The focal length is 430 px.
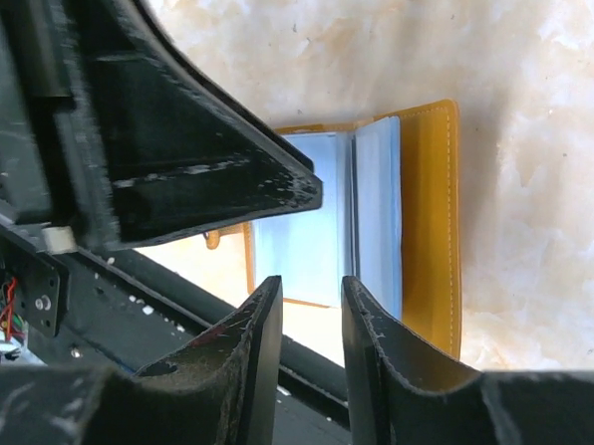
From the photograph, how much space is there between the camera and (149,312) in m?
0.34

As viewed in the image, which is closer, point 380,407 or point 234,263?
point 380,407

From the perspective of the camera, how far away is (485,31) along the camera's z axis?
191 millimetres

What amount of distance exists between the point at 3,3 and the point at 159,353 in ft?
0.88

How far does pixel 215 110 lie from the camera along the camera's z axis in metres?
0.15

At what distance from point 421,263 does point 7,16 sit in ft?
0.50

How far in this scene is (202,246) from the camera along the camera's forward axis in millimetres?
299

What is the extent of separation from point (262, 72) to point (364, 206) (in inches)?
4.31

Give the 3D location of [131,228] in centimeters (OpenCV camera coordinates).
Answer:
(-5.8, 0.2, 15.3)

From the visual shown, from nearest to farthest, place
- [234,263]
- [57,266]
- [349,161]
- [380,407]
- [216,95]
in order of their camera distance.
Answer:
[380,407], [216,95], [349,161], [234,263], [57,266]

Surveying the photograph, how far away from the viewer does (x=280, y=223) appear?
254 millimetres

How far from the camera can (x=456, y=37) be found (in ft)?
0.65

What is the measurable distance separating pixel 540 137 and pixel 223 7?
19.7 cm

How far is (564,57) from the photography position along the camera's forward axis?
17.6cm

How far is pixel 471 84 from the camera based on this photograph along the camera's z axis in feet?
0.65

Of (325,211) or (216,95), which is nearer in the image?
(216,95)

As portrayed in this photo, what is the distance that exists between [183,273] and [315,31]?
0.18 meters

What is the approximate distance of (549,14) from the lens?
0.18 meters

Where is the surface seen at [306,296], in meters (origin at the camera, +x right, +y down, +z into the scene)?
(0.006, 0.043, 0.255)

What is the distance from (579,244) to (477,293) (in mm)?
50

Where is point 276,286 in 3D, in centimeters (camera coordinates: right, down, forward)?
(-0.6, 1.9, 13.0)

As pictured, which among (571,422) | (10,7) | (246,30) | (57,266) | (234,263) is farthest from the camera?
(57,266)

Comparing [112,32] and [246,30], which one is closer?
[112,32]
